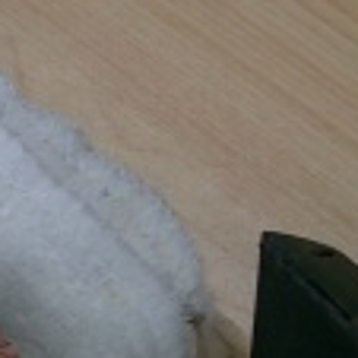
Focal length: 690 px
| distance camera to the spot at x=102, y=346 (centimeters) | 9 |
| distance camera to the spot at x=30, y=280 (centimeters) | 9 |
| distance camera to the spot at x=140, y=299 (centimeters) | 9 |
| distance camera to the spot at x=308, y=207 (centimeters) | 13 |
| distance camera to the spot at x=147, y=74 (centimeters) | 14 |
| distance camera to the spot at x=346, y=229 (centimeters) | 13 |
